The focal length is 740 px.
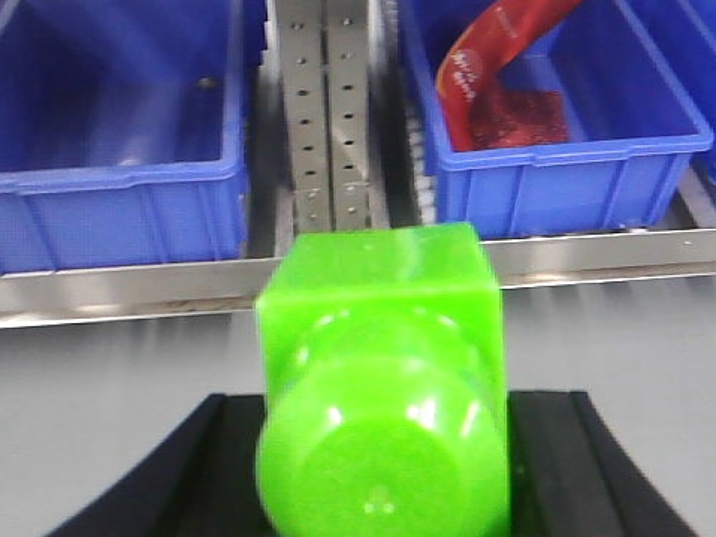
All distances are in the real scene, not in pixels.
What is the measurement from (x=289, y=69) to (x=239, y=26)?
30.9 centimetres

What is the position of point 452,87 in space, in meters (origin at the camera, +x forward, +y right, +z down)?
(1.117, 0.144, -0.278)

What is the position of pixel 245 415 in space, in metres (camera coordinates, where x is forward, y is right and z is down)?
(0.110, -0.016, 0.021)

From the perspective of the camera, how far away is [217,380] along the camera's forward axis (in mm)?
1183

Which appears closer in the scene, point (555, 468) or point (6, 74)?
point (555, 468)

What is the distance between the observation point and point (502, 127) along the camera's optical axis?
124.9 cm

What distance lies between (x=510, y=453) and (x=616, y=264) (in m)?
1.033

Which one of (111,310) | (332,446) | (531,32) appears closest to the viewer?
(332,446)

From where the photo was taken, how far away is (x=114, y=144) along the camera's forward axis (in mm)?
1177

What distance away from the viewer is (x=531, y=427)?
10.0cm

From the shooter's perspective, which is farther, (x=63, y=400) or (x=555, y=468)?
(x=63, y=400)

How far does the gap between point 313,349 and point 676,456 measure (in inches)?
45.87

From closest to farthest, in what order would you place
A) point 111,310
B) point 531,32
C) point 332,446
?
point 332,446 → point 111,310 → point 531,32

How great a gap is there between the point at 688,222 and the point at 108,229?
32.99 inches

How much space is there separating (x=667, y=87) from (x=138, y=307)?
83.0 centimetres

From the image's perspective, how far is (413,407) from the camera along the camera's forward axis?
0.086 metres

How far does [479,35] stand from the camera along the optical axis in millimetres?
1191

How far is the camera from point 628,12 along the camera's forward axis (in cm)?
121.5

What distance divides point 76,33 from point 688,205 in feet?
3.407

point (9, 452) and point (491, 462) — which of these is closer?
point (491, 462)

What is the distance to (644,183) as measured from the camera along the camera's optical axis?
3.287ft

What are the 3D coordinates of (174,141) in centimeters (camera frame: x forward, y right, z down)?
(119.7, -29.6, -20.5)

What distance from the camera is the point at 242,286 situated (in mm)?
1043
